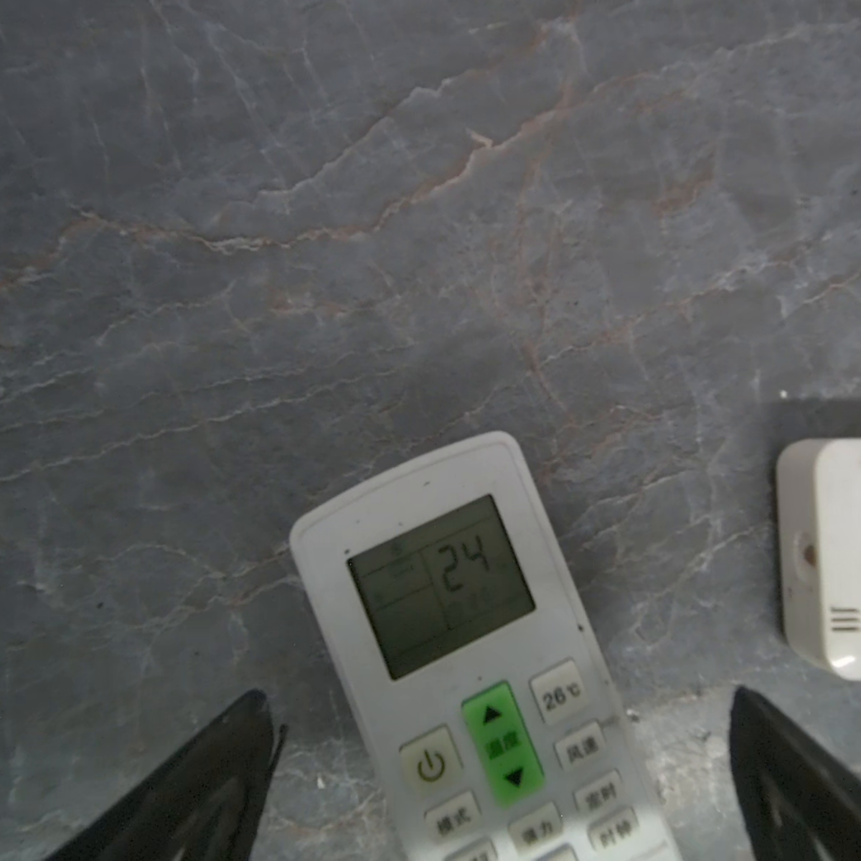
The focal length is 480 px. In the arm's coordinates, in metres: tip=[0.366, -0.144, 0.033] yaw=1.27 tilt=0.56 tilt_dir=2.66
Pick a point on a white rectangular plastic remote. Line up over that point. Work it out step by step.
White rectangular plastic remote: pixel (458, 632)
Spot straight below the gripper: (492, 690)
Error right in the picture ≈ -0.008 m
Error up in the picture ≈ 0.012 m
Picture right, in the arm's axes = (cos(yaw), sin(yaw)) = (cos(1.27), sin(1.27)) = (0.296, 0.955)
Picture up, in the arm's axes = (-sin(yaw), cos(yaw)) = (-0.955, 0.296)
Move = error right × picture right + error up × picture up = -0.008 × (0.296, 0.955) + 0.012 × (-0.955, 0.296) = (-0.014, -0.004) m
Target = tip + move = (0.366, -0.144) + (-0.014, -0.004) = (0.352, -0.148) m
Distance to move = √((-0.014)² + (-0.004)²) = 0.015 m
Lined up before the move (within 0.02 m)? 0.015 < 0.02, so yes
